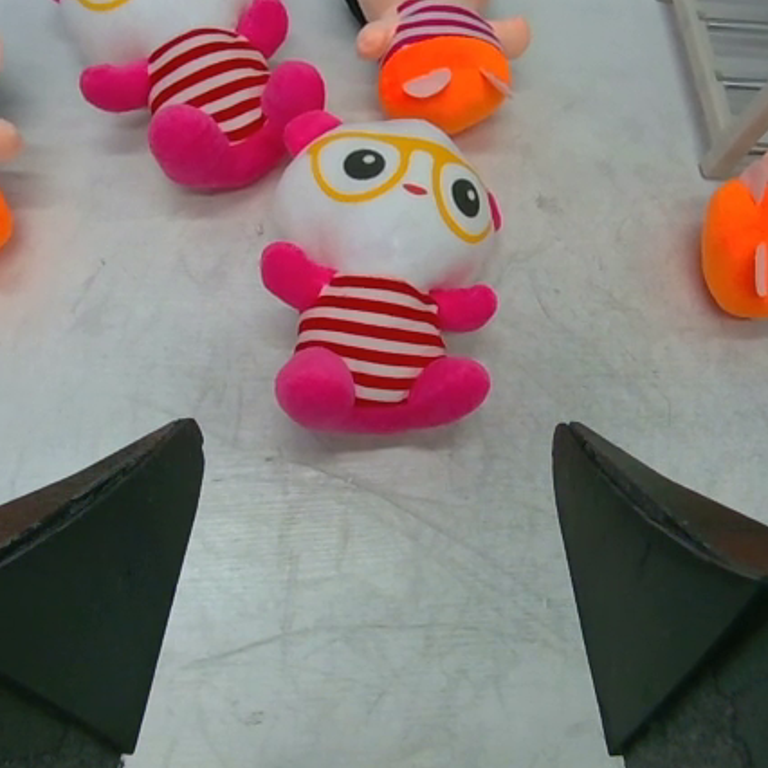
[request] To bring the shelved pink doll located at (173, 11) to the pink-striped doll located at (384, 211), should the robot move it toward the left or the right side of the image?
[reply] right
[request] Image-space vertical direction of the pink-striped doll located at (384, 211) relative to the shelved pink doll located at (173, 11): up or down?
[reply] down
